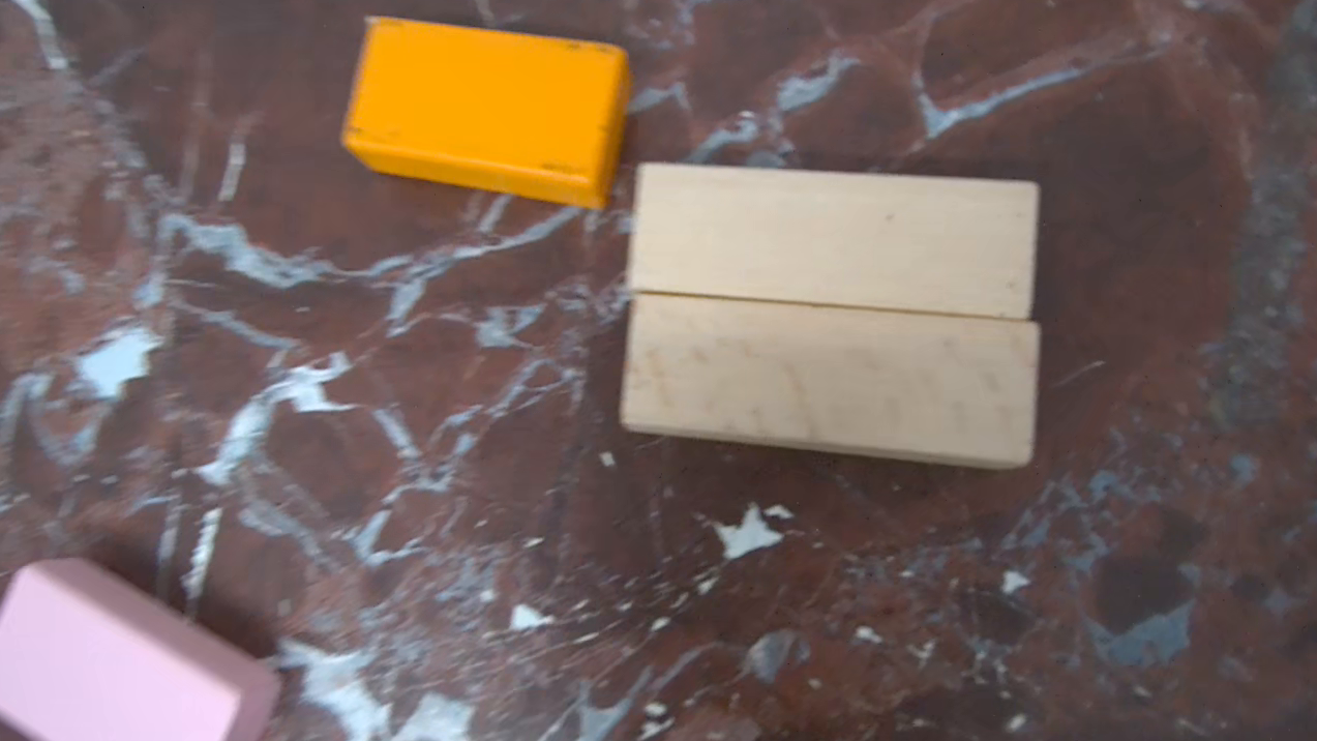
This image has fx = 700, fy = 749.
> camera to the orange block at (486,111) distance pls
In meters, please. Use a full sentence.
The distance between the lens and the orange block at (486,111) is 0.149 m.
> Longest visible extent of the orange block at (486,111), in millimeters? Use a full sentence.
The maximum extent of the orange block at (486,111) is roughly 61 mm.
